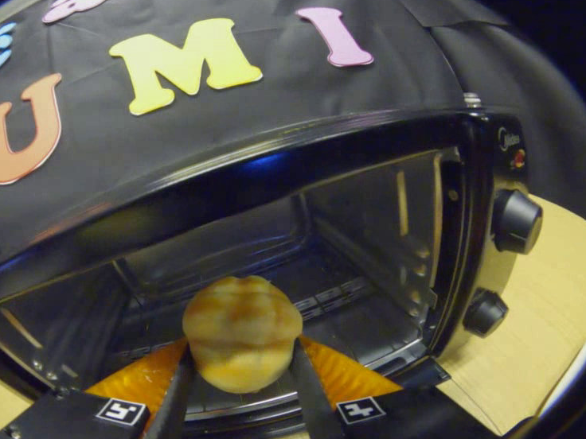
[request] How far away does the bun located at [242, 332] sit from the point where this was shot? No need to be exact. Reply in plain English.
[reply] It's roughly 10 centimetres from the lens.
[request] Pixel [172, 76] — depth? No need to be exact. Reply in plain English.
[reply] Its depth is about 50 centimetres.
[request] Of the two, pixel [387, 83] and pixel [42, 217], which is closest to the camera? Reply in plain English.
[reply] Pixel [42, 217] is closer.
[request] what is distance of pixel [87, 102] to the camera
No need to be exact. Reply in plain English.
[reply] The camera is 41 centimetres from pixel [87, 102].
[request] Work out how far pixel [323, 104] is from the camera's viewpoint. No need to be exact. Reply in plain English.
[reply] Approximately 62 centimetres.
